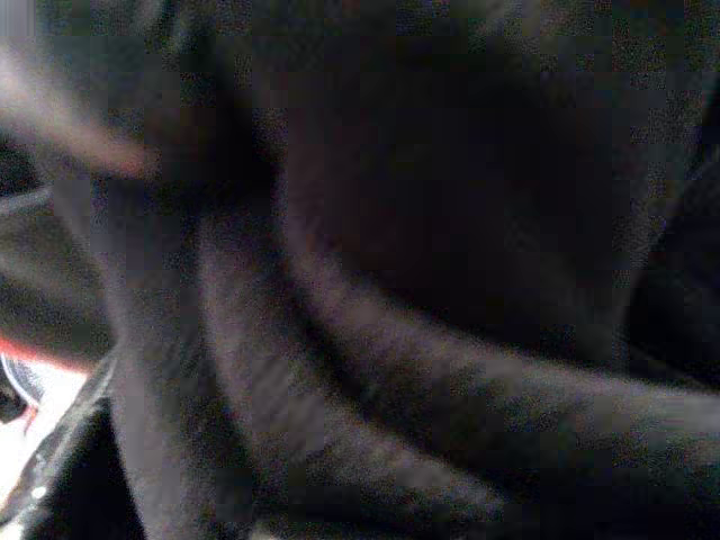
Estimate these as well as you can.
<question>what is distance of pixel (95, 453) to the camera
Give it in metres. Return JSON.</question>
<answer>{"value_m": 0.058}</answer>
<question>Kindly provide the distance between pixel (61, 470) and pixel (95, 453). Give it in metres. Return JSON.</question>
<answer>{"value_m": 0.004}</answer>
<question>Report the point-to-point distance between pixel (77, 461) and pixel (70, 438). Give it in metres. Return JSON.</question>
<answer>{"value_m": 0.003}</answer>
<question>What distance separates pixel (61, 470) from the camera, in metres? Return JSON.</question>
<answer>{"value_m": 0.055}</answer>
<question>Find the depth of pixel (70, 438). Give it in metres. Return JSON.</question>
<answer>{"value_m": 0.057}</answer>
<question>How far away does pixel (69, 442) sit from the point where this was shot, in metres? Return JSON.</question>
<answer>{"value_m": 0.058}</answer>
